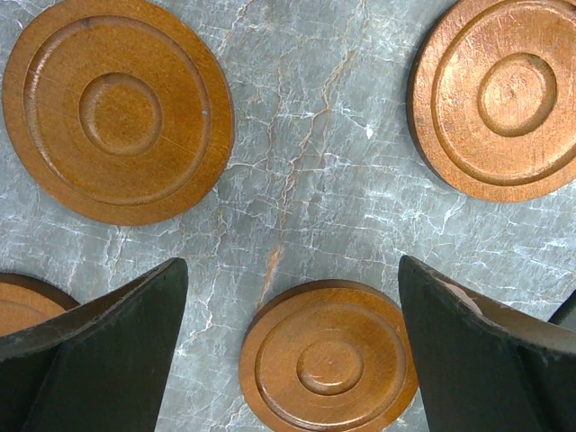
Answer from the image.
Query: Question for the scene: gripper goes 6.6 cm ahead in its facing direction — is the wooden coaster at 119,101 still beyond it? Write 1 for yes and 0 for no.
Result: 1
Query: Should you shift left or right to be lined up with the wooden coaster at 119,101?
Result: Left
